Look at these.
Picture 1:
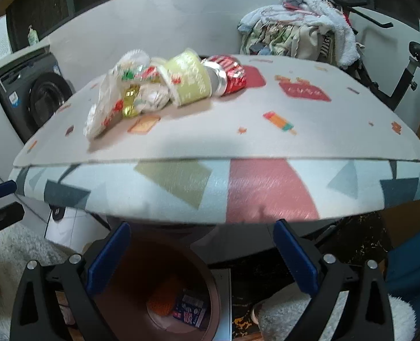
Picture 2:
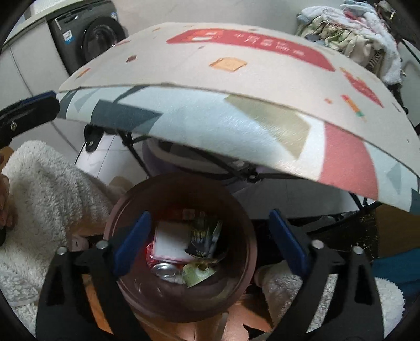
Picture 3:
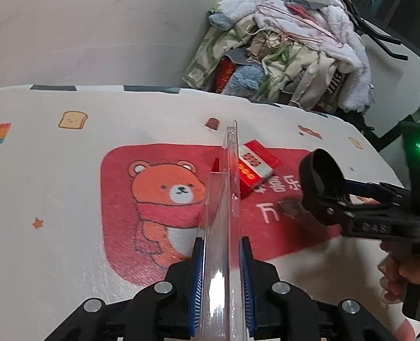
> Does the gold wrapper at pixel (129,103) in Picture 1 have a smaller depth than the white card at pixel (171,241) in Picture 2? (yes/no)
Yes.
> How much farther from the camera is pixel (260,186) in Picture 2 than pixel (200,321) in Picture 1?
30.6 centimeters.
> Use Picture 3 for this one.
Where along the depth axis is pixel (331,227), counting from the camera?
29.4 centimeters.
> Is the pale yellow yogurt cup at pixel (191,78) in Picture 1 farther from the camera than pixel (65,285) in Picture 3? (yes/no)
Yes.
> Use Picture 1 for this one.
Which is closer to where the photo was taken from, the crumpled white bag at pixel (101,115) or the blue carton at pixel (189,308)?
The crumpled white bag.
